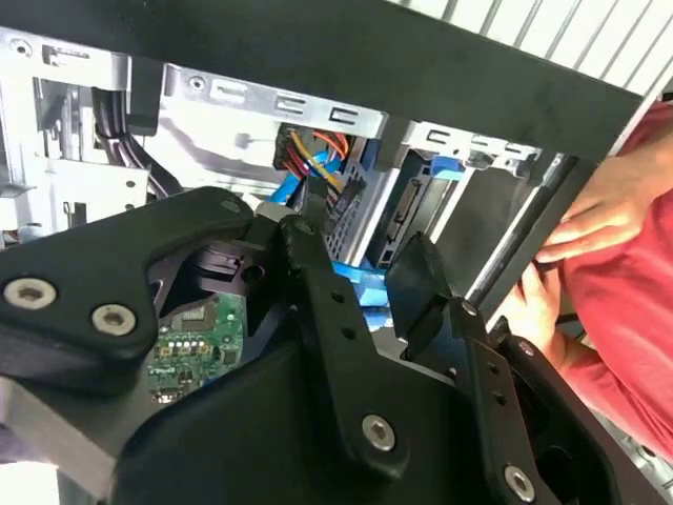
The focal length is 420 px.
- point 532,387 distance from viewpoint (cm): 10.4
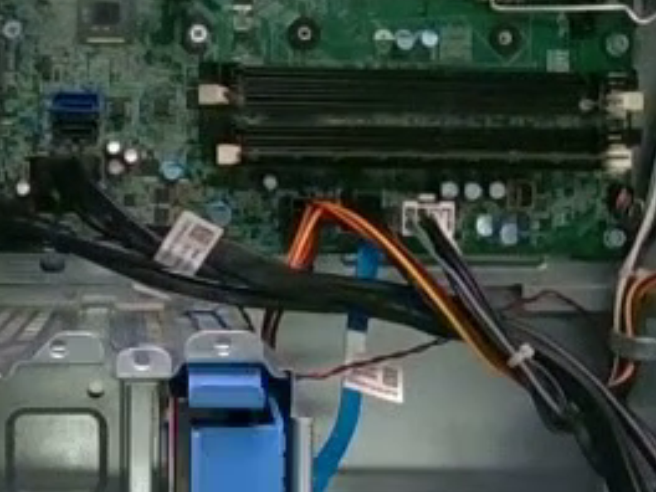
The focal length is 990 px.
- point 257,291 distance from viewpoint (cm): 30.1
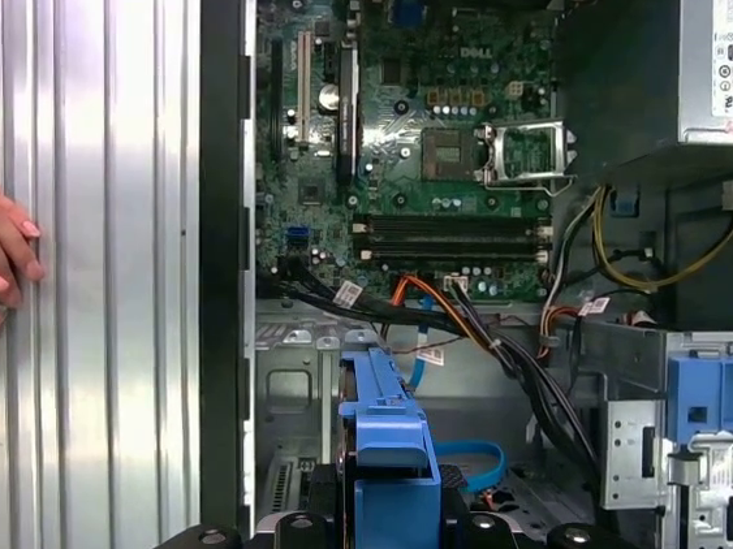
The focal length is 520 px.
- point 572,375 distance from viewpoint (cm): 36.3
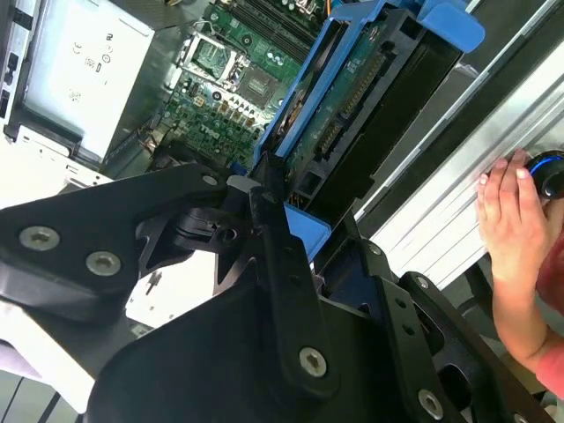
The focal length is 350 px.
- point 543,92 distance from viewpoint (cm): 43.9
